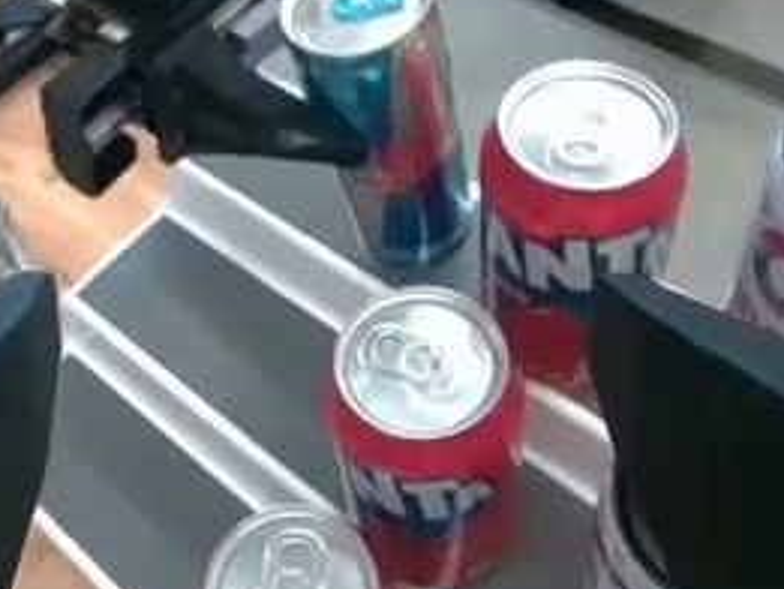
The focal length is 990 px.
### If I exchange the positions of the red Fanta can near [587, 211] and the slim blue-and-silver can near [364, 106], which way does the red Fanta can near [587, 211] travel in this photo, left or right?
left

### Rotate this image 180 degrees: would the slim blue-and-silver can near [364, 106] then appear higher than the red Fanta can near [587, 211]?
no

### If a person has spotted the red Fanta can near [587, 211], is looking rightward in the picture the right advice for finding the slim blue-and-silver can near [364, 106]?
no

